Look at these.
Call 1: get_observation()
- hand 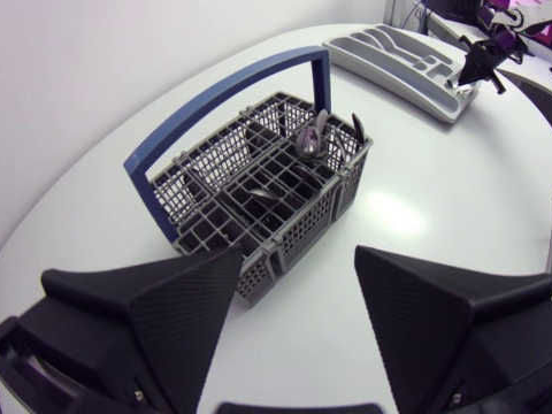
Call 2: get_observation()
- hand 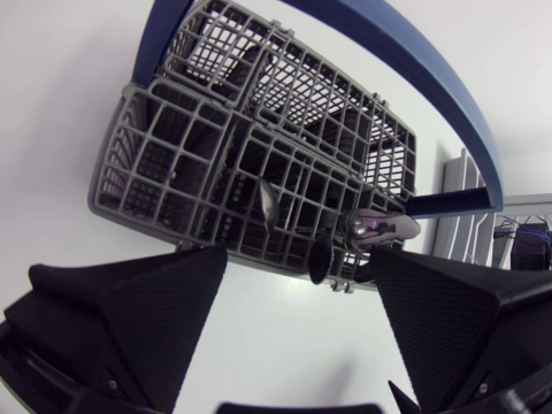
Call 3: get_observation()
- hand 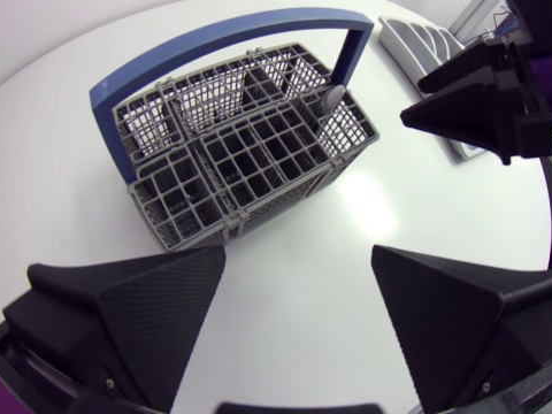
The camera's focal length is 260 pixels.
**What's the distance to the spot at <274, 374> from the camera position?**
26.0 cm.

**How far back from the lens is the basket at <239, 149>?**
21.5 cm.

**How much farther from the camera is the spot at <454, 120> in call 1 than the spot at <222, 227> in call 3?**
22.0 cm.

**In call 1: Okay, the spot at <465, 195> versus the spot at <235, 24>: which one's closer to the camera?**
The spot at <465, 195>.

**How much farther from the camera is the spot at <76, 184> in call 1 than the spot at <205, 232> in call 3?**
26.0 cm.

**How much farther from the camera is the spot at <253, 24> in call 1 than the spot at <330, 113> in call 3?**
40.7 cm.

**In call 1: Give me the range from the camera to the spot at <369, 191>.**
36.9 cm.

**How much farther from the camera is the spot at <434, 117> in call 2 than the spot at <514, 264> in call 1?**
19.2 cm.

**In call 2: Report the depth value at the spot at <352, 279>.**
17.0 cm.

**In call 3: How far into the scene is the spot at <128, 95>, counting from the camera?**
10.9 cm.

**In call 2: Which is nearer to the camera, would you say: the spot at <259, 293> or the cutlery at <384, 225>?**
The cutlery at <384, 225>.

